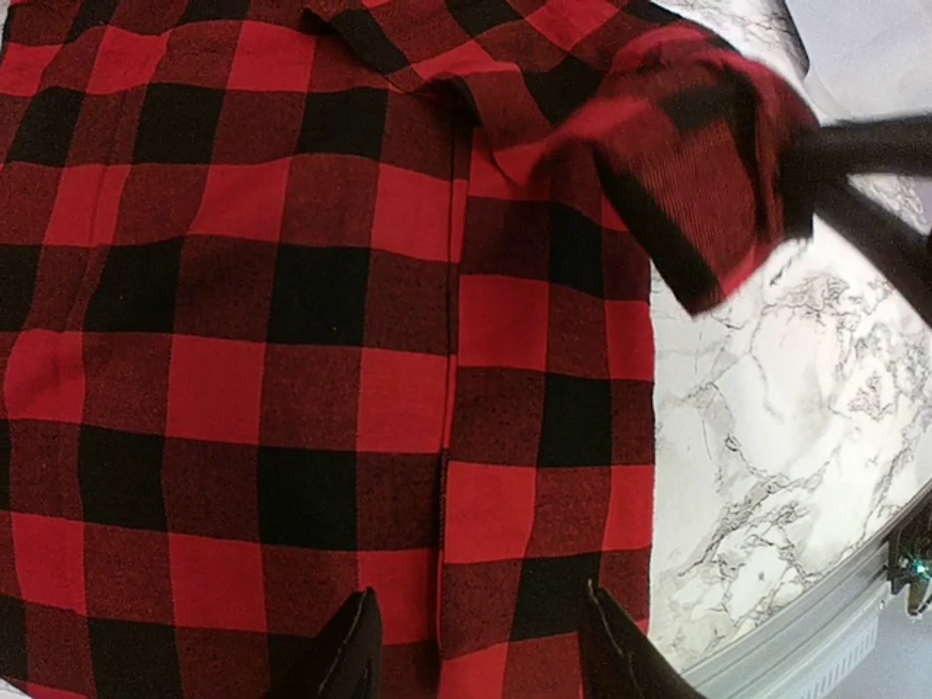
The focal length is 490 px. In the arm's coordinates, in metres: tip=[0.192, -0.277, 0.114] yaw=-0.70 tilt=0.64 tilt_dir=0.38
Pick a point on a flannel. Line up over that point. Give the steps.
Flannel: at (328, 246)
Where the gripper would land: (398, 524)
Error right in the picture ≈ -0.029 m
Error up in the picture ≈ 0.112 m
Picture right, in the arm's axes = (cos(yaw), sin(yaw)) = (cos(-0.70), sin(-0.70)) = (0.765, -0.644)
Picture up, in the arm's axes = (-sin(yaw), cos(yaw)) = (0.644, 0.765)
Move = error right * picture right + error up * picture up = -0.029 * (0.765, -0.644) + 0.112 * (0.644, 0.765) = (0.050, 0.104) m
Target = tip + move = (0.192, -0.277) + (0.050, 0.104) = (0.242, -0.173) m
Distance to move = sqrt(0.050^2 + 0.104^2) = 0.115 m
Lined up to begin with (within 0.02 m)? 0.115 >= 0.02, so no
